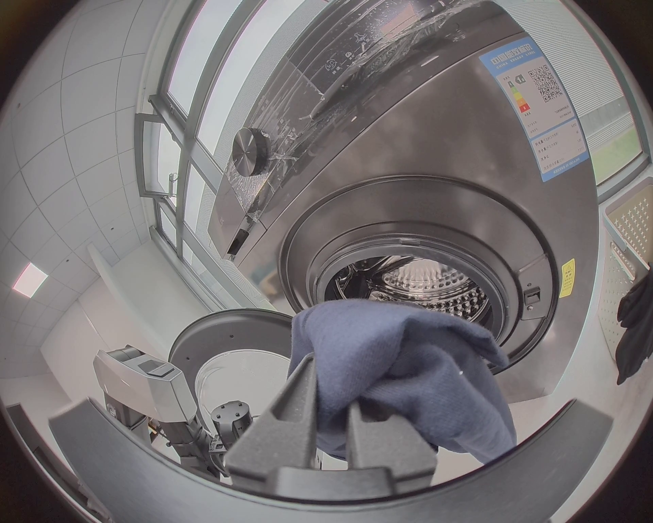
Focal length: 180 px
The spot at pixel column 271, row 129 from the spot at pixel column 377, row 135, distance? Report lengths in cm.
roughly 11.3 centimeters
Is the spot at pixel column 473, row 231 nearer to the camera than the spot at pixel column 236, row 119, or the other way round?
the spot at pixel column 473, row 231
If you stretched a string from the spot at pixel column 208, row 154 straight to the spot at pixel column 473, row 231, how long would it be? Report lengths in cm.
roughly 187.6 centimeters
Work out how far the spot at pixel column 271, row 129 is from the camera's viewpoint. Report lengths in cm.
roughly 15.9 centimeters
